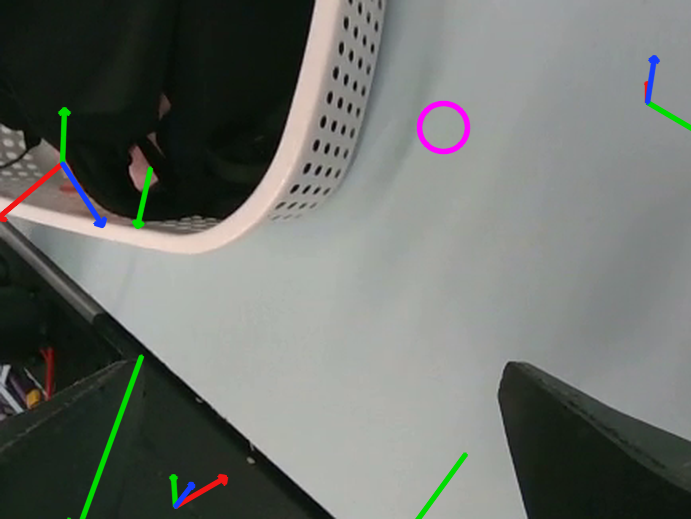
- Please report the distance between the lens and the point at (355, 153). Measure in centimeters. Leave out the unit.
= 35.7
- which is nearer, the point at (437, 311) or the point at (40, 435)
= point at (40, 435)
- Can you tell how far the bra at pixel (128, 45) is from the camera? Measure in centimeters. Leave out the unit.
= 32.6
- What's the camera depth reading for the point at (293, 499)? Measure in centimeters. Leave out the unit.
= 36.6
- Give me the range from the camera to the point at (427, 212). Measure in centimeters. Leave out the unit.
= 33.3
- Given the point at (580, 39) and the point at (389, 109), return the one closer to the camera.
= point at (580, 39)
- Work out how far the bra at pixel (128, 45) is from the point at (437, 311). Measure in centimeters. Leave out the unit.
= 21.3
